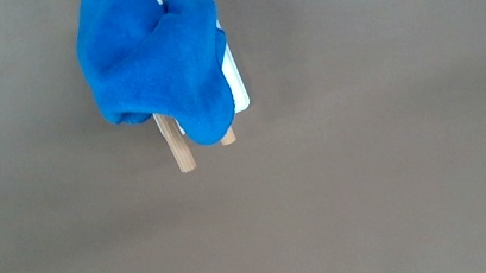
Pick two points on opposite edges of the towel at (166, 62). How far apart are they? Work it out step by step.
Actual size ≈ 11.0 cm
Endpoints: (80, 62), (221, 62)
Size in the image = 221 - 80 = 141 px
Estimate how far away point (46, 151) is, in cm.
51.9
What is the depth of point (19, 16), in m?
0.466
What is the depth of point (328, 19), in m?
0.500
